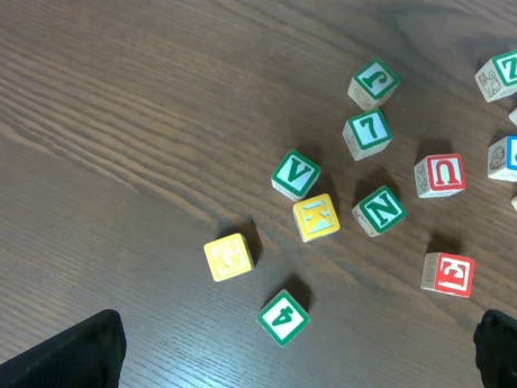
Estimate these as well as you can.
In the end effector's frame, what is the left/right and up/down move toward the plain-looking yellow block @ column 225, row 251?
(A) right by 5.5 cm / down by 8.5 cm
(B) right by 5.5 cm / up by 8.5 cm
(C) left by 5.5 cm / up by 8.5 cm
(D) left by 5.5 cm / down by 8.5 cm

D

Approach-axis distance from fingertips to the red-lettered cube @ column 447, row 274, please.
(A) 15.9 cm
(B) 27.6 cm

A

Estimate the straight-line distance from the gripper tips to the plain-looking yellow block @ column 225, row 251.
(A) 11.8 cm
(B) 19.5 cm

B

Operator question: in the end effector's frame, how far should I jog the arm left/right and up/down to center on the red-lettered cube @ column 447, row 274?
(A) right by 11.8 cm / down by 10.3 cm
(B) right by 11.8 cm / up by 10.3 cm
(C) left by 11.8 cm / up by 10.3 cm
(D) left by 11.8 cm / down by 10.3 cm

A

